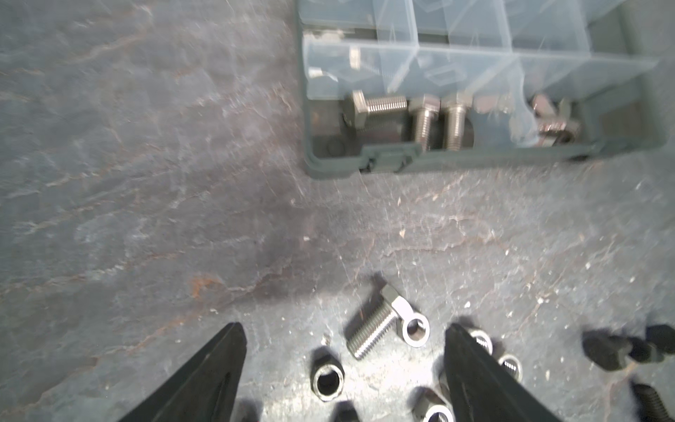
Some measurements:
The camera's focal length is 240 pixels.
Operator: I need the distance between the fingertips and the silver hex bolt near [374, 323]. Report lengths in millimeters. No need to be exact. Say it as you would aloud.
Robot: seventy-six millimetres
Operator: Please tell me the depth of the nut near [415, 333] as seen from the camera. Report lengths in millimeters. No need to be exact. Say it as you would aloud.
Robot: one hundred seventy-seven millimetres
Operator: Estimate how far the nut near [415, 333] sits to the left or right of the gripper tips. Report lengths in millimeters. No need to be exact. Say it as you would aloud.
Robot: fifty-seven millimetres to the right
